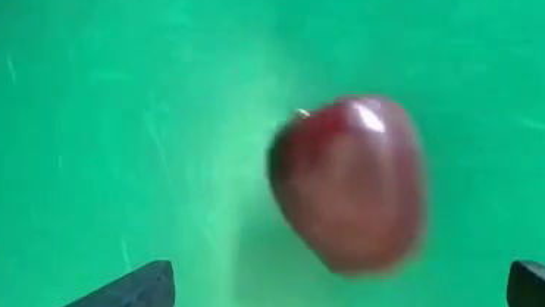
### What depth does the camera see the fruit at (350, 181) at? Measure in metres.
~0.179 metres.

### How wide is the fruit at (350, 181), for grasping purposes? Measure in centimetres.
~6.1 centimetres.

